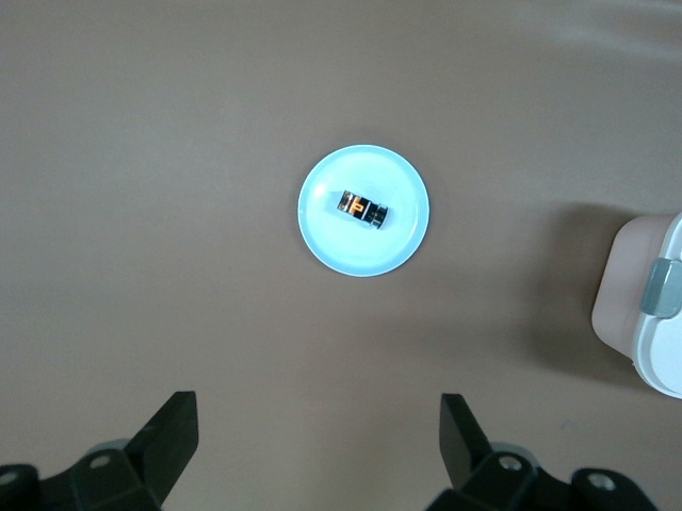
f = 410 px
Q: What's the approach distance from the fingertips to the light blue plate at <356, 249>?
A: about 44.6 cm
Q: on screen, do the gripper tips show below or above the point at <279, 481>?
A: above
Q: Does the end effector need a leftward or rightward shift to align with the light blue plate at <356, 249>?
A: right
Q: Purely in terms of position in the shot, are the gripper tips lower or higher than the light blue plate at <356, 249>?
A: lower
